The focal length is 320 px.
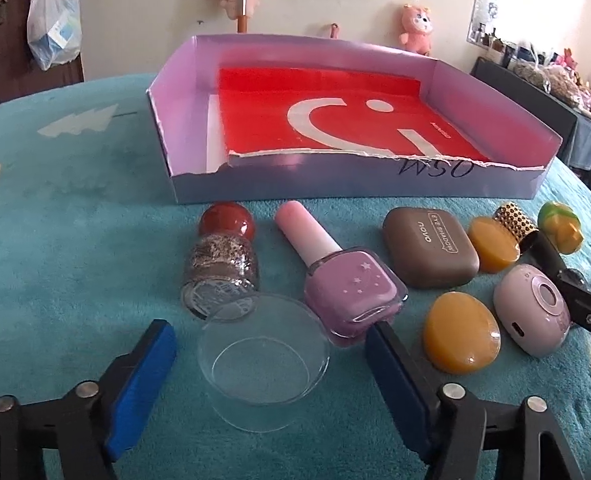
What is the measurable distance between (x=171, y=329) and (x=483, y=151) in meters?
0.334

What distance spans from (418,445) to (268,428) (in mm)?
52

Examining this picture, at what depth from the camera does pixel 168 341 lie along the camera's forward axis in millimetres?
102

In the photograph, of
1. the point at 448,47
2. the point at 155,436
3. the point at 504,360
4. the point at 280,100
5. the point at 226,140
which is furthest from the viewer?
the point at 448,47

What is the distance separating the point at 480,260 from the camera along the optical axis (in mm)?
156

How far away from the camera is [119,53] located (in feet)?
3.203

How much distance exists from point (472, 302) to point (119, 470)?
153 millimetres

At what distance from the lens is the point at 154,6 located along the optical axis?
0.876 m

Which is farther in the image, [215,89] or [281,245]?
[215,89]

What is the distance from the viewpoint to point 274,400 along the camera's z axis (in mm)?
75

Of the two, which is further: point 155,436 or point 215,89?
point 215,89

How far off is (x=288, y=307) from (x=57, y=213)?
160mm

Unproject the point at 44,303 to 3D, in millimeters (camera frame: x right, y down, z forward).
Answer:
(-117, 30, 111)

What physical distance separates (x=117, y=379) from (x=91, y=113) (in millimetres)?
312

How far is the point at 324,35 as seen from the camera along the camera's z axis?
1082 millimetres

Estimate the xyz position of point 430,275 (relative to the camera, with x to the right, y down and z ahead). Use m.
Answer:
(0.064, 0.016, 0.139)

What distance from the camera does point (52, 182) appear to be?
177mm

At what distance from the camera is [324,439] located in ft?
0.304

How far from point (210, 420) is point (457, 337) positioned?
3.83 inches

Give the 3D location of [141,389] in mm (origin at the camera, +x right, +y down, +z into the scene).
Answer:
(-43, 43, 75)

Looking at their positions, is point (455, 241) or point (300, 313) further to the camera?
point (455, 241)

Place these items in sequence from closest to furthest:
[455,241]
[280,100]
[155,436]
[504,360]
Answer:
[155,436]
[504,360]
[455,241]
[280,100]

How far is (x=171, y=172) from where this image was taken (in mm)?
151
